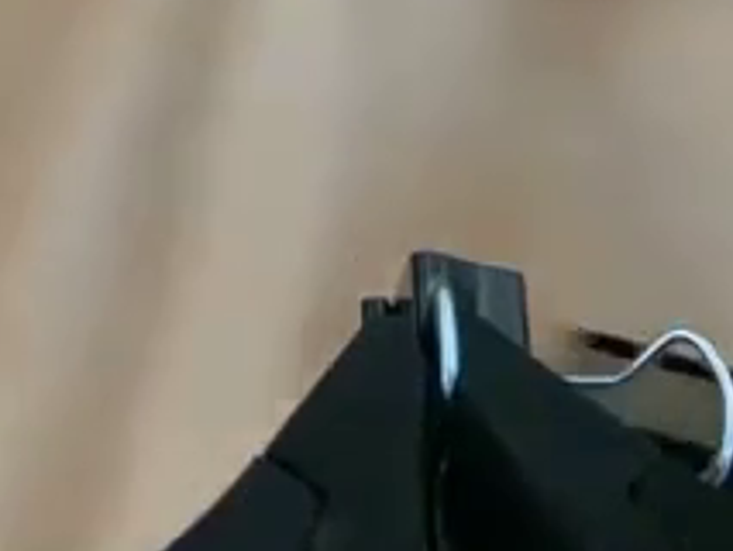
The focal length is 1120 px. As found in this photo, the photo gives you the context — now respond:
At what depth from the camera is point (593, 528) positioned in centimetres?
6.6

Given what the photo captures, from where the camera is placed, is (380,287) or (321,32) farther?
(321,32)

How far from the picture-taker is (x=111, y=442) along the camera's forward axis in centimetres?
25.7

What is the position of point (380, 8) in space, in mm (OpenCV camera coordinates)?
(4, -94, 386)

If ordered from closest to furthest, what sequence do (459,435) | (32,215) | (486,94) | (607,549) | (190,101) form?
(607,549)
(459,435)
(32,215)
(190,101)
(486,94)

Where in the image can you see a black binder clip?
(459, 294)

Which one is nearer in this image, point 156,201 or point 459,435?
point 459,435

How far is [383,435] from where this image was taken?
0.08 meters

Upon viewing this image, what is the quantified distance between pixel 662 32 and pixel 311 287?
0.20m

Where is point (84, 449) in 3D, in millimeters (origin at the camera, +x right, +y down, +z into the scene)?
(-64, 39, 254)

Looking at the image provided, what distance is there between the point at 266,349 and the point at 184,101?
0.296ft

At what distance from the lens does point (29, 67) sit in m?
0.32

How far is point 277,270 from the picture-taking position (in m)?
0.30

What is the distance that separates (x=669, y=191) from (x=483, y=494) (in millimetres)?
301

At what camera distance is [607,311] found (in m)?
0.33

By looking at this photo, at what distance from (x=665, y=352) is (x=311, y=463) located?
258 millimetres

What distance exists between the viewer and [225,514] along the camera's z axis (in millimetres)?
68

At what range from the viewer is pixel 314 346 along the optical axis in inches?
11.40
